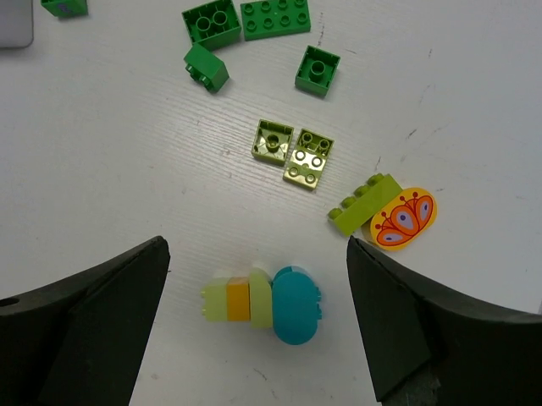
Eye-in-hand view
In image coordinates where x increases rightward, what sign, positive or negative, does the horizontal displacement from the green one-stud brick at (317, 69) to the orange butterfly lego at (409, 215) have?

positive

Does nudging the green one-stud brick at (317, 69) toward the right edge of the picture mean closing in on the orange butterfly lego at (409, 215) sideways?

yes

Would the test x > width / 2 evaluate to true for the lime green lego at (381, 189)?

yes

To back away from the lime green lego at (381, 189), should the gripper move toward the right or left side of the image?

left

